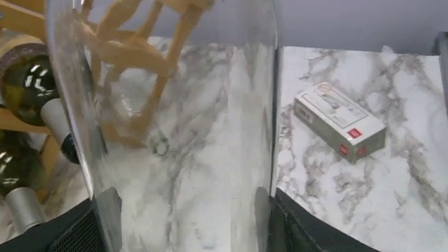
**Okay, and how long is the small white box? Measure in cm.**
Around 12.0 centimetres.

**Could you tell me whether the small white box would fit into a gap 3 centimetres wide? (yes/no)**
No.

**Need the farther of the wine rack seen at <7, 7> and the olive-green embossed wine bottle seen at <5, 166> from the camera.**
The olive-green embossed wine bottle.

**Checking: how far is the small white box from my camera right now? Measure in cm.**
Around 42.9 centimetres.

